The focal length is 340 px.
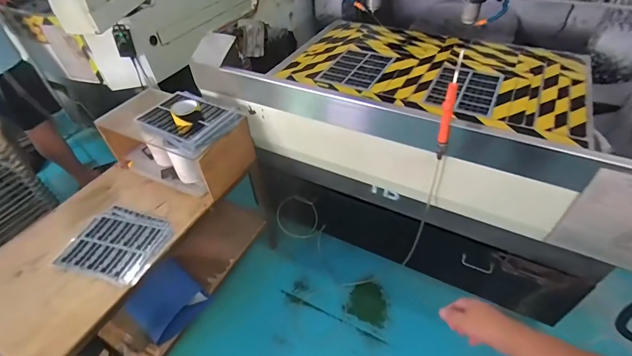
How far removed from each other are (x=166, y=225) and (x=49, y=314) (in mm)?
356

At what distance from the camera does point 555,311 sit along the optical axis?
119.8cm

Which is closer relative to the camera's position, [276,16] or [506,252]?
[506,252]

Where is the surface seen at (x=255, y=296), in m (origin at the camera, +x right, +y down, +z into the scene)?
(-0.263, 0.514, 1.458)

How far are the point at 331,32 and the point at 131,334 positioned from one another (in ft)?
4.560

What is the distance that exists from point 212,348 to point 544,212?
1.232 meters

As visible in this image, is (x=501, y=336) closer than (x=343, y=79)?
Yes

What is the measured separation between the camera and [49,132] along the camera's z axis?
70.34 inches

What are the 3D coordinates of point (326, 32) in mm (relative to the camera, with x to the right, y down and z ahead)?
(44, -620, 1430)

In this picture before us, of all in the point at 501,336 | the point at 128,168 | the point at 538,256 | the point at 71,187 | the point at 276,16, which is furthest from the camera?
the point at 71,187

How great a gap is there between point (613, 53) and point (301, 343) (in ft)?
5.466

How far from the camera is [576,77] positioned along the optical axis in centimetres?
112.1

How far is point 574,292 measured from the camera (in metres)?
1.104

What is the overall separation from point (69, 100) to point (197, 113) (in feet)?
5.779

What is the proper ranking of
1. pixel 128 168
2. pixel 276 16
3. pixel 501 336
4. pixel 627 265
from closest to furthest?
pixel 501 336 → pixel 627 265 → pixel 128 168 → pixel 276 16

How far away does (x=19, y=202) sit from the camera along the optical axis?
4.148 ft

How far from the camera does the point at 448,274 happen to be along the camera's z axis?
1.352m

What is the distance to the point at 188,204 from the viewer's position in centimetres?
114.0

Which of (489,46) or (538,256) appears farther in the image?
(489,46)

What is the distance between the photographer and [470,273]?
128.8 centimetres

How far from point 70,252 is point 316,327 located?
94.8 cm

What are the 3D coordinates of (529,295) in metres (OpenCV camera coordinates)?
(0.770, 0.424, 1.213)

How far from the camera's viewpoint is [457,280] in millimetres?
1347
